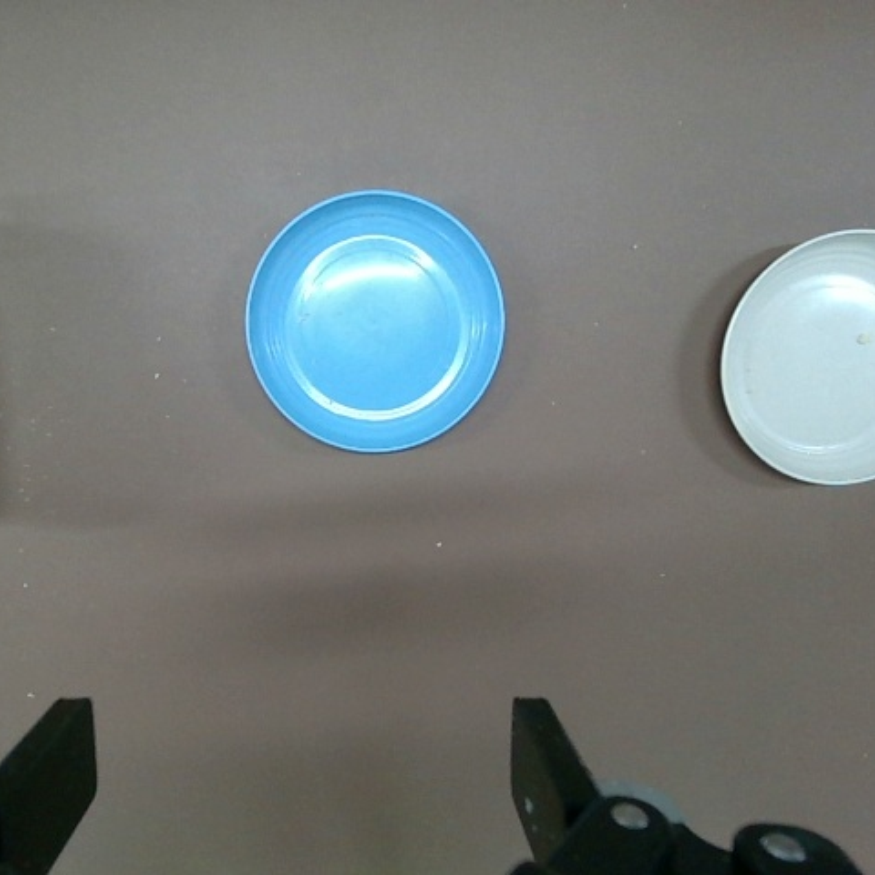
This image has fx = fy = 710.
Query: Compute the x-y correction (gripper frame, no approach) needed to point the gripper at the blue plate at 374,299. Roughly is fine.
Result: It's 1 inch right and 6 inches up in the gripper's frame.
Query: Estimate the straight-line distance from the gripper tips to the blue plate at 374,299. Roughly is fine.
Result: Looks like 17 inches.
